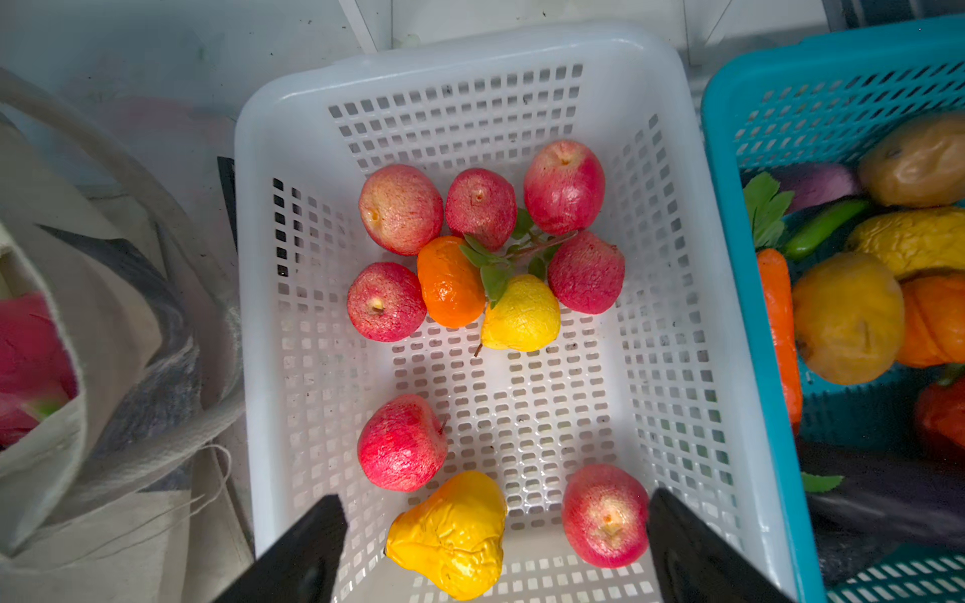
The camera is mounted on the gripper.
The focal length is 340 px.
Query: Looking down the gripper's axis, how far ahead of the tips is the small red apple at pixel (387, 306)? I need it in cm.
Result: roughly 15.3cm
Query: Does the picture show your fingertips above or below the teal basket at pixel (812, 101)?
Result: below
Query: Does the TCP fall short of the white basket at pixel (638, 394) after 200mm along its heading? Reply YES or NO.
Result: NO
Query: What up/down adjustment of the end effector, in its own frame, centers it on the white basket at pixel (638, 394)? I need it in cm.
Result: 7.6cm down
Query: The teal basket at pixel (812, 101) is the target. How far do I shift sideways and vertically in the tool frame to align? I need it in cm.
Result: 21.0cm right, then 10.5cm up
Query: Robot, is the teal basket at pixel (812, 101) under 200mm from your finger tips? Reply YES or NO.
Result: NO
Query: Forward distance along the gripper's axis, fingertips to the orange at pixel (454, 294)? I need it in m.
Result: roughly 0.148m
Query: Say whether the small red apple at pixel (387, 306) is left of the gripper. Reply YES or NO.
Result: YES
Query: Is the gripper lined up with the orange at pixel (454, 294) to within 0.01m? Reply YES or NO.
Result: NO
